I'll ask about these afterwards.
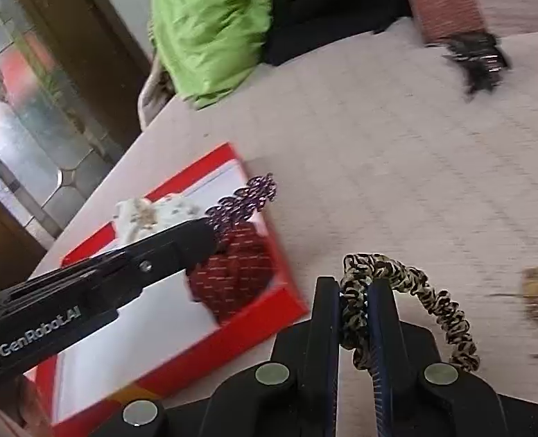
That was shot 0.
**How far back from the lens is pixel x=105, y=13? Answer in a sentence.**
The depth of pixel x=105, y=13 is 105.1 cm.

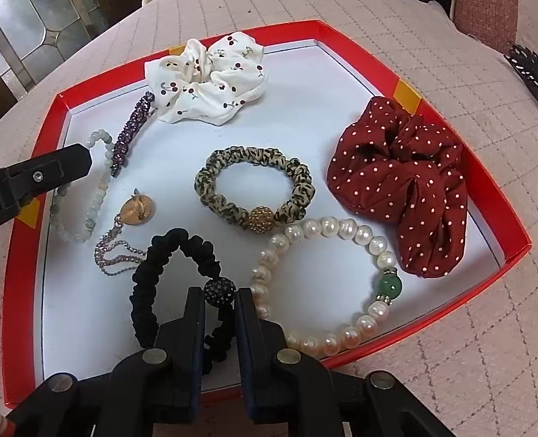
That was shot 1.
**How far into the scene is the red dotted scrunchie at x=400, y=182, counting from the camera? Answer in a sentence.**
The estimated depth of the red dotted scrunchie at x=400, y=182 from the camera is 12.4 cm.

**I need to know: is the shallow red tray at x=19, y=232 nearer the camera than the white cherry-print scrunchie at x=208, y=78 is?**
yep

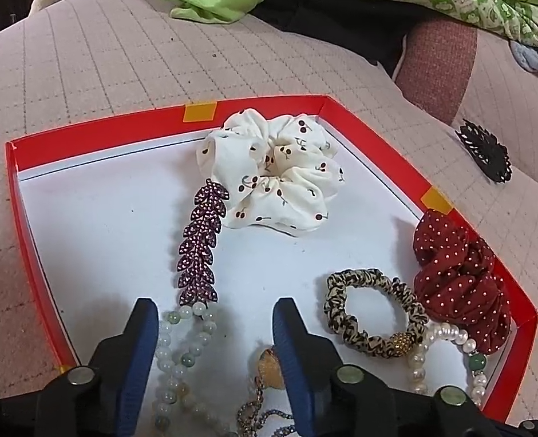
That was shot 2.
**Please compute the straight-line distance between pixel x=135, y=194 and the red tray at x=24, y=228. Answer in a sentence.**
The distance separating pixel x=135, y=194 and the red tray at x=24, y=228 is roughly 6.8 cm.

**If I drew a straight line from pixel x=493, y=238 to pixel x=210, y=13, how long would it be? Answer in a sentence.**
Pixel x=210, y=13 lies at a distance from pixel x=493, y=238 of about 42.0 cm.

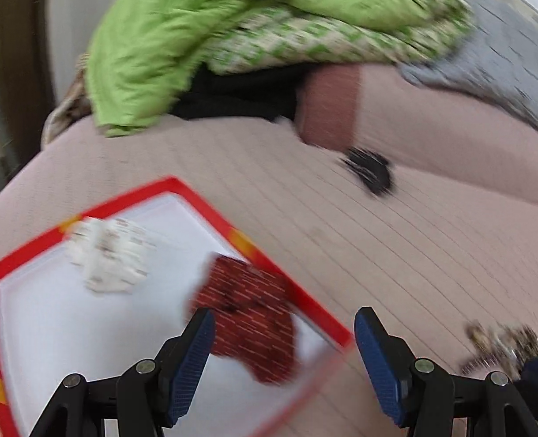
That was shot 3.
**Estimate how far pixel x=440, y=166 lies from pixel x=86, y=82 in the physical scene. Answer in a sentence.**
The Euclidean distance from pixel x=86, y=82 to pixel x=440, y=166 measures 79.8 cm.

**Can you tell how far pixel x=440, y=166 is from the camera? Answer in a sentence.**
Pixel x=440, y=166 appears at a camera distance of 47.6 cm.

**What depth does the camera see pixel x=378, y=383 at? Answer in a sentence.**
Pixel x=378, y=383 appears at a camera distance of 7.2 cm.

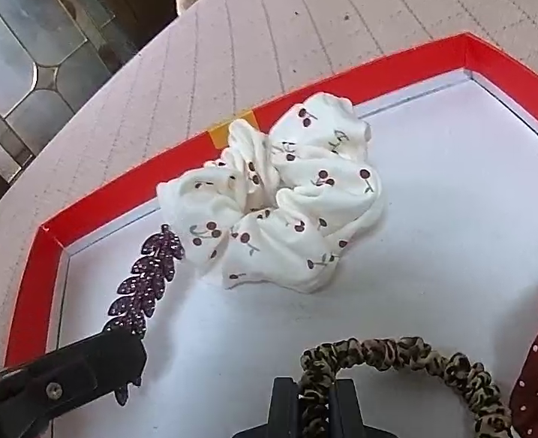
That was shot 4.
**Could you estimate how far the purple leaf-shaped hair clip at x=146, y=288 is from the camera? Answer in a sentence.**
The depth at the purple leaf-shaped hair clip at x=146, y=288 is 16.8 cm.

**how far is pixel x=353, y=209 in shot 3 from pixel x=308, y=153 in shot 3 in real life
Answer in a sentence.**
The segment joining pixel x=308, y=153 in shot 3 and pixel x=353, y=209 in shot 3 has a length of 15.8 cm.

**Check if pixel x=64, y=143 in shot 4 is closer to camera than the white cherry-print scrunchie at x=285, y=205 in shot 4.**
nope

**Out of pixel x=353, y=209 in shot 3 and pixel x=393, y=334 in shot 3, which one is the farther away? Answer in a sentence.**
From the camera's viewpoint, the farther of pixel x=353, y=209 in shot 3 and pixel x=393, y=334 in shot 3 is pixel x=353, y=209 in shot 3.

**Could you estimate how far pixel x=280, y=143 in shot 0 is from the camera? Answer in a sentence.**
The camera is separated from pixel x=280, y=143 in shot 0 by 46.9 cm.

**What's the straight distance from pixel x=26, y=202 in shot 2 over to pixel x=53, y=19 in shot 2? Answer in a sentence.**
Between pixel x=26, y=202 in shot 2 and pixel x=53, y=19 in shot 2, the distance is 32.2 cm.

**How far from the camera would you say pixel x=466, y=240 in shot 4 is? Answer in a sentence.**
The distance from the camera to pixel x=466, y=240 in shot 4 is 15.9 cm.

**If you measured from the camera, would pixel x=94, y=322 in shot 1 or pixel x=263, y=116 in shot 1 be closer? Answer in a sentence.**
In the depth comparison of pixel x=94, y=322 in shot 1 and pixel x=263, y=116 in shot 1, the closer one is pixel x=94, y=322 in shot 1.

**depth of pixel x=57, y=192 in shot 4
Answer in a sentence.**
The camera is separated from pixel x=57, y=192 in shot 4 by 33.6 cm.

